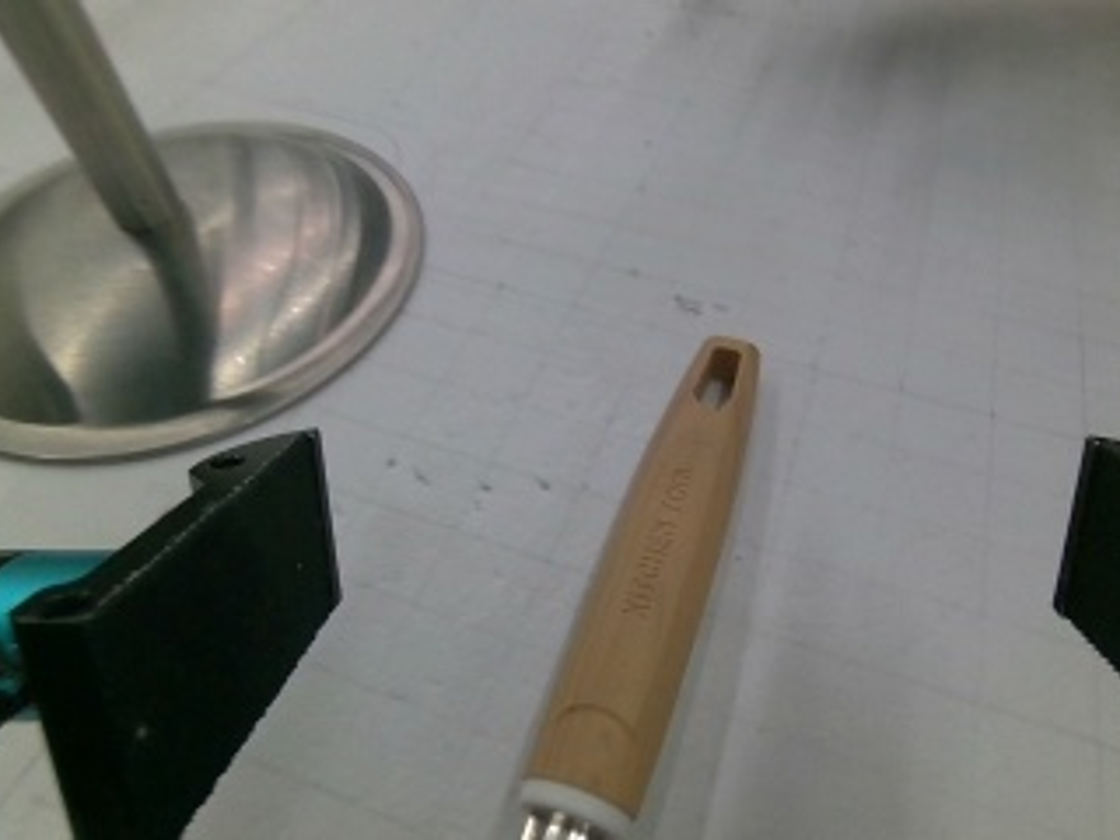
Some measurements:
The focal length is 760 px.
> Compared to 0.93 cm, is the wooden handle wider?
yes
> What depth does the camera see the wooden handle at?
approximately 13.6 cm
